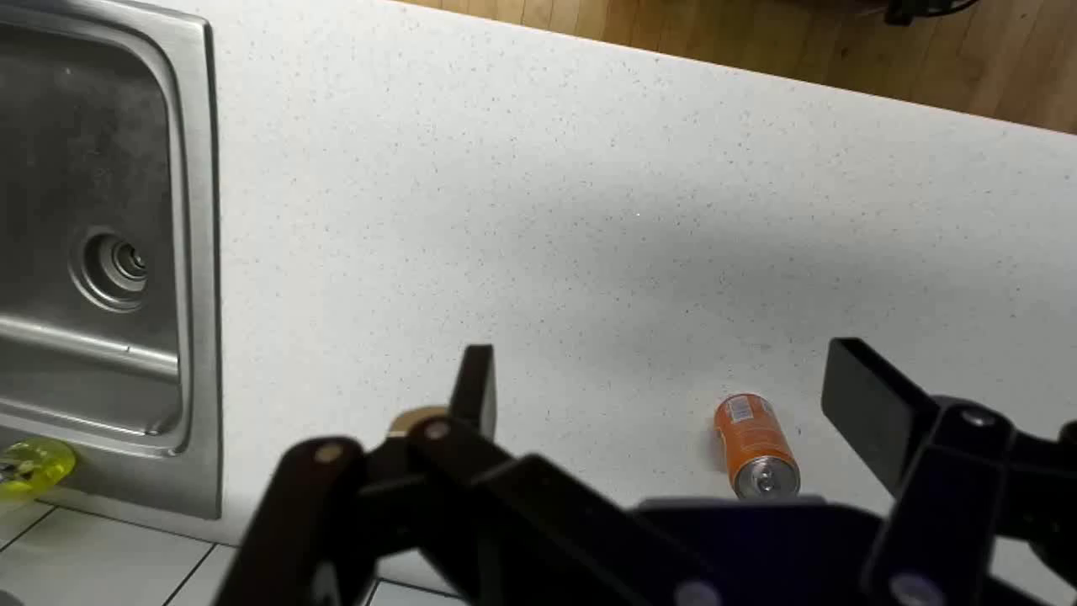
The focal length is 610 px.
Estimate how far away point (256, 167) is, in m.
0.57
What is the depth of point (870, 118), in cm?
49.7
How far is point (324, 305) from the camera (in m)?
0.61
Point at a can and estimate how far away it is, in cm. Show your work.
Pixel: (761, 464)
Edge pixels: (725, 455), (784, 439)
Span in pixels = √((784 - 725)² + (455 - 439)²) = 61 px
Actual span ≈ 5.2 cm
Depth = focal length × actual span / span in pixels = 610 × 5.2 / 61 = 52.0 cm
